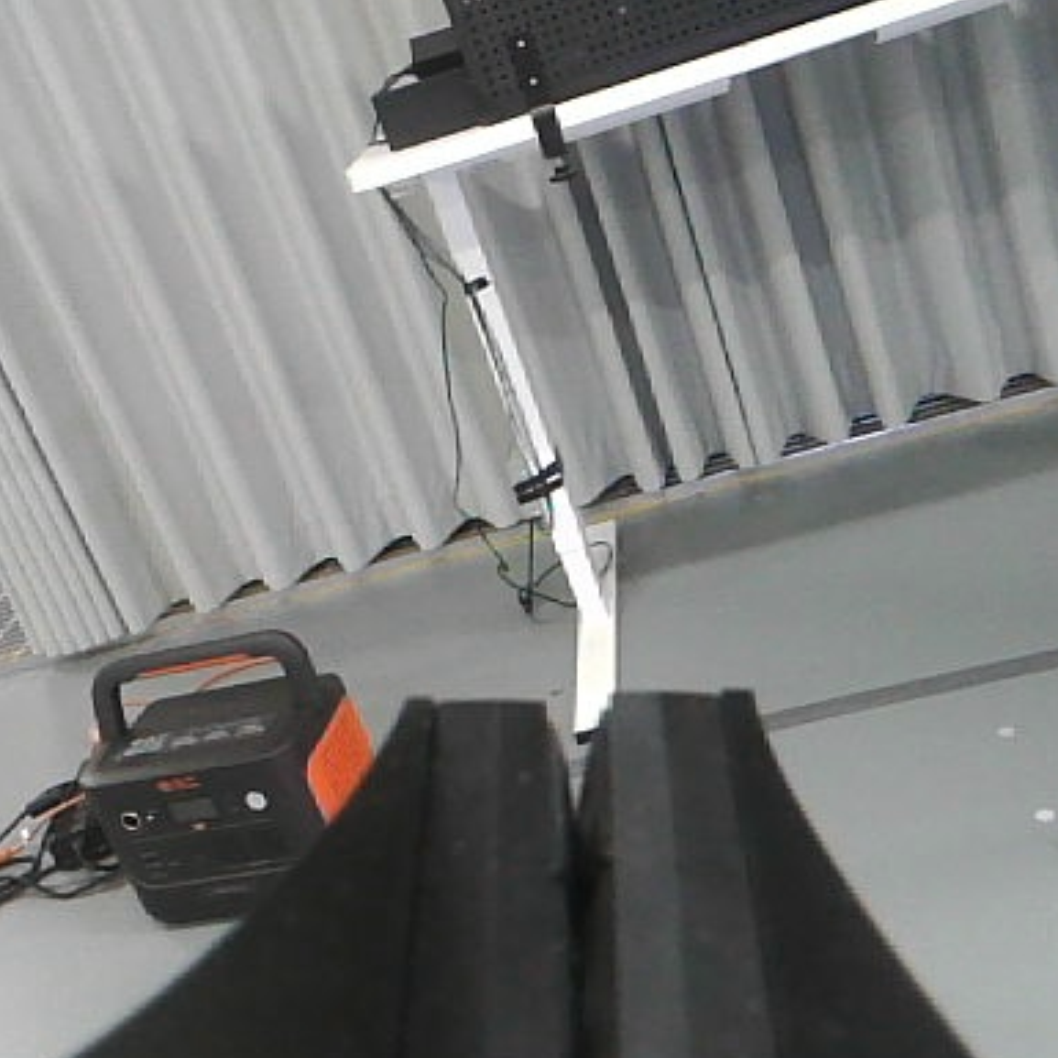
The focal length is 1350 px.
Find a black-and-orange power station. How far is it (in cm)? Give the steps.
Pixel: (218, 781)
Edge pixels: (102, 831), (345, 691)
Apparent size = √((345 - 102)² + (831 - 691)²) = 280 px
True size ≈ 33.5 cm
Depth = focal length · true size / apparent size = 1350 · 33.5 / 280 = 161.5 cm
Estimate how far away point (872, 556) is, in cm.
210.3
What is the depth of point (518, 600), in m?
2.319
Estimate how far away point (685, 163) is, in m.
2.288
